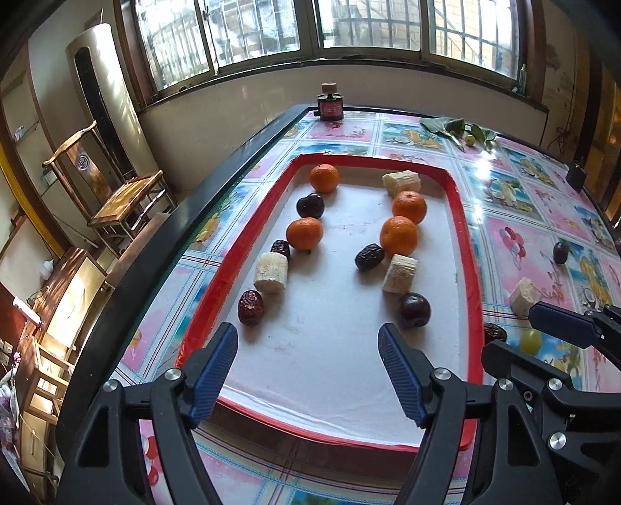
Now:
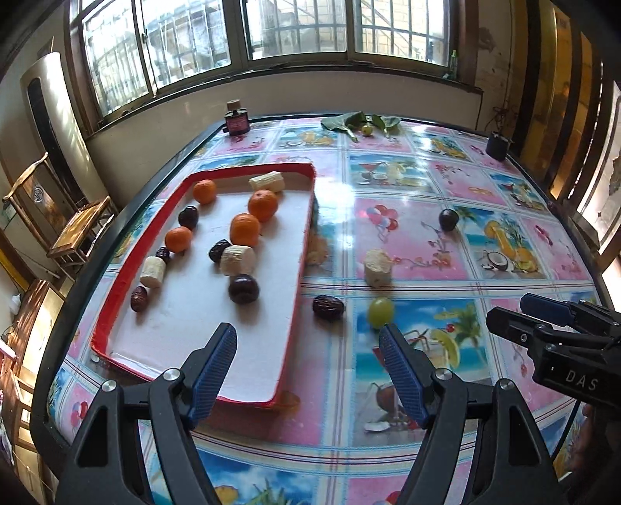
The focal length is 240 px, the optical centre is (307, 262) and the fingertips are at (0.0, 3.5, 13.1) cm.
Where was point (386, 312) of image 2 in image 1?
[536, 344]
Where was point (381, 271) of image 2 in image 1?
[532, 302]
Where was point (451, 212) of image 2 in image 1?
[562, 245]
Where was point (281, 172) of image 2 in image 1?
[416, 173]
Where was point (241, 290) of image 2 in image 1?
[418, 313]
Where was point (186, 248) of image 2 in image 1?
[314, 245]
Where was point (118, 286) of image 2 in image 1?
[216, 286]
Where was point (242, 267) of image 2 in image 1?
[411, 283]
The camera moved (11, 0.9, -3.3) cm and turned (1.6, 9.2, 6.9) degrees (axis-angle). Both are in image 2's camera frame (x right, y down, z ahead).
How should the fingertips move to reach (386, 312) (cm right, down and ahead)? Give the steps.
Same point in image 1: (536, 344)
Lens distortion: too large to triangulate
Estimated depth: about 17.8 cm
Right of the camera: about 6.1 cm
Down from the camera: about 3.9 cm
From the fingertips = (right, down, depth) - fingertips = (6.1, 3.9, 17.8) - (0.0, 3.5, 13.1) = (6.1, 0.4, 4.7) cm
Between the fingers? no
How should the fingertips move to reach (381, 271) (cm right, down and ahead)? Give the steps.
Same point in image 1: (532, 302)
Lens distortion: too large to triangulate
Estimated depth: about 19.7 cm
Right of the camera = (x - centre x) * depth / focal length = (381 - 307) * 19.7 / 240 = 6.1 cm
Down from the camera = (y - centre y) * depth / focal length = (271 - 262) * 19.7 / 240 = 0.7 cm
From the fingertips = (right, down, depth) - fingertips = (6.1, 0.7, 19.7) - (0.0, 3.5, 13.1) = (6.1, -2.8, 6.6) cm
Between the fingers? no
